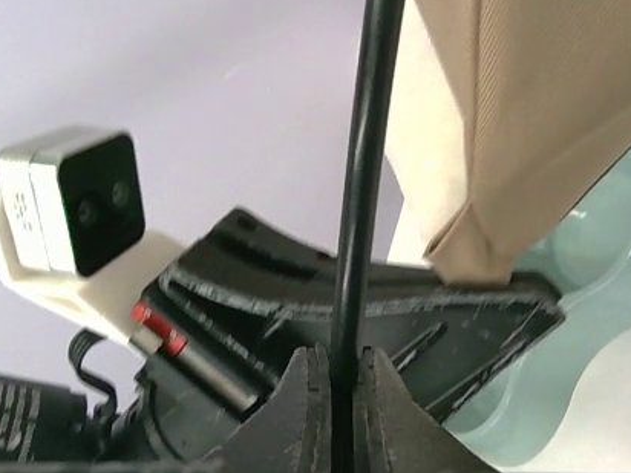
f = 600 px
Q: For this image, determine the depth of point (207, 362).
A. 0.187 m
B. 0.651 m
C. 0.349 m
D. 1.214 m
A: A.
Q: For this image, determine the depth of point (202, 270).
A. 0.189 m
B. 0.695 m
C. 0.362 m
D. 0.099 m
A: A.
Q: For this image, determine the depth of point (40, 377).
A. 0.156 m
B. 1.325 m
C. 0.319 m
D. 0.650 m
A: D.
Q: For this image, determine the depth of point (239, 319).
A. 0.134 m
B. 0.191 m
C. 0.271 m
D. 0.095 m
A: B.
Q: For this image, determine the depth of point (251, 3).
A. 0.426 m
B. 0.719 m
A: B.
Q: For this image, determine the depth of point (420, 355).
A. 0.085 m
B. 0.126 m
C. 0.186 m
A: C.
